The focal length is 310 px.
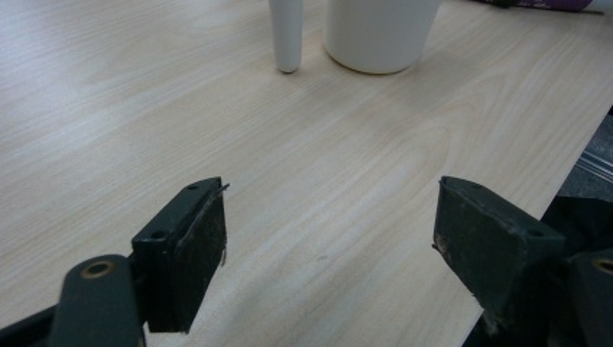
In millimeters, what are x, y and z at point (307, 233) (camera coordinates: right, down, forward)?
(1, 26, 137)

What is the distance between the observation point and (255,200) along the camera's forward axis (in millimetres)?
147

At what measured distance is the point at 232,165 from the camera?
0.158 m

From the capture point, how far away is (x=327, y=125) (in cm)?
17.8

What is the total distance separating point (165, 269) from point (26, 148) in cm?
15.6

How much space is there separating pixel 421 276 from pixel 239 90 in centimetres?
14.7

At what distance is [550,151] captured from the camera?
172 millimetres

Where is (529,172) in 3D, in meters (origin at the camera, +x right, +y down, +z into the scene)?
(0.117, 0.000, 0.162)

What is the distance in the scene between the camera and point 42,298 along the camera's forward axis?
11.5 centimetres

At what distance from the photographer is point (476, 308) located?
0.120 meters

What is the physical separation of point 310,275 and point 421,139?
0.100 meters

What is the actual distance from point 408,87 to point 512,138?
0.068 m

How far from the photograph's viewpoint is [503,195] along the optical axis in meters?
0.153

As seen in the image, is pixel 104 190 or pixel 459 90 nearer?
pixel 104 190

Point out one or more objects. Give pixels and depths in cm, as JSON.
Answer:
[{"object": "cup", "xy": [379, 33], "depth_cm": 18.6}]

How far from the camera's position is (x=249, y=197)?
5.80 inches

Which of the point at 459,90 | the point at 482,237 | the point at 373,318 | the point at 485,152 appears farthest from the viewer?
the point at 459,90

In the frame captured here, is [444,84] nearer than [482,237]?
No
